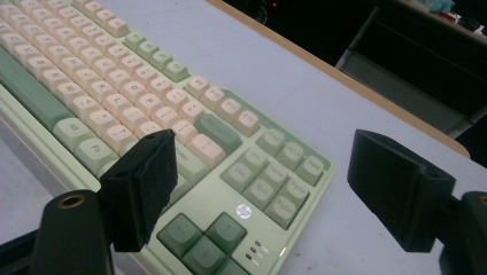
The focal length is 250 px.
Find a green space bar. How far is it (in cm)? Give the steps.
Position in the image: (18, 81)
Opposite edges: (18, 100), (37, 81)
Size in pixels = sqrt((37 - 18)^2 + (100 - 81)^2) = 27 px
Actual size: about 1.8 cm
Depth = focal length * actual size / size in pixels = 250 * 1.8 / 27 = 16.7 cm
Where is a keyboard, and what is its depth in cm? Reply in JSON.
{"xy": [97, 88], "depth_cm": 19.2}
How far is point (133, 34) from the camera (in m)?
0.246
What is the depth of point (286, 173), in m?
0.184
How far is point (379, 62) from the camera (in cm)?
147.6
